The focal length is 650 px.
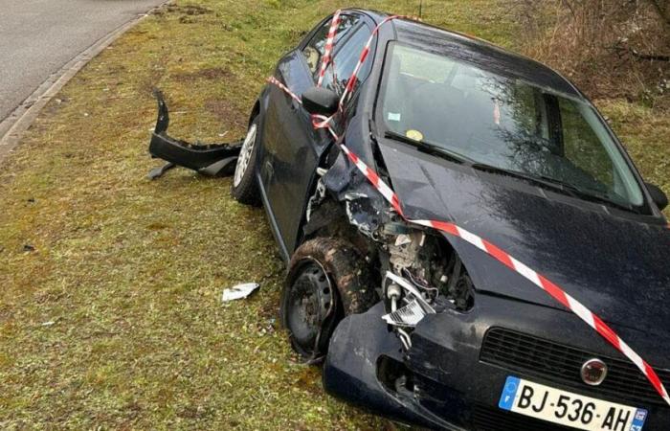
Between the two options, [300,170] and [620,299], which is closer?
[620,299]

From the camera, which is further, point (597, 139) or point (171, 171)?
point (171, 171)

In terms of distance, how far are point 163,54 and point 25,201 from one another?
5531 millimetres

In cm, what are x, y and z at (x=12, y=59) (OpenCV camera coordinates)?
(-493, -238, 998)

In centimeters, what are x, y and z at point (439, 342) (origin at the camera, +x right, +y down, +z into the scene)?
(41, 50, 256)

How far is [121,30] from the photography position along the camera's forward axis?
493 inches

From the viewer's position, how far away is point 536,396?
8.21 feet

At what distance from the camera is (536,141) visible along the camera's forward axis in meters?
3.81

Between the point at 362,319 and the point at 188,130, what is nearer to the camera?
the point at 362,319

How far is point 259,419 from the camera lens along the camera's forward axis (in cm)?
310

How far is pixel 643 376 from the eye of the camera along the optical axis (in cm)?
252

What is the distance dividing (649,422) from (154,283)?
3024mm

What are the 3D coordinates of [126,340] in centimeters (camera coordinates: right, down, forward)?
(-118, 71, 369)

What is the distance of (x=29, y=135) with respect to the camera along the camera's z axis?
23.0 ft

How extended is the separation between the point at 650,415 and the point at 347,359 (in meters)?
1.22

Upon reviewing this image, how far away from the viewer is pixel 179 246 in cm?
483

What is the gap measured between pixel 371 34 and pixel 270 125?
1.04m

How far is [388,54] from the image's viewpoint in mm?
4062

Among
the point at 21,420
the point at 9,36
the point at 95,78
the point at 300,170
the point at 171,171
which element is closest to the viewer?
the point at 21,420

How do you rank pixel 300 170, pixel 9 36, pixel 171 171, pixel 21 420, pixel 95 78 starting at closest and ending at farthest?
pixel 21 420, pixel 300 170, pixel 171 171, pixel 95 78, pixel 9 36

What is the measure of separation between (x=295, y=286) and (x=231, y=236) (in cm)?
158

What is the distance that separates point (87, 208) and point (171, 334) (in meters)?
2.13

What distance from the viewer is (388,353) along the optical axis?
107 inches
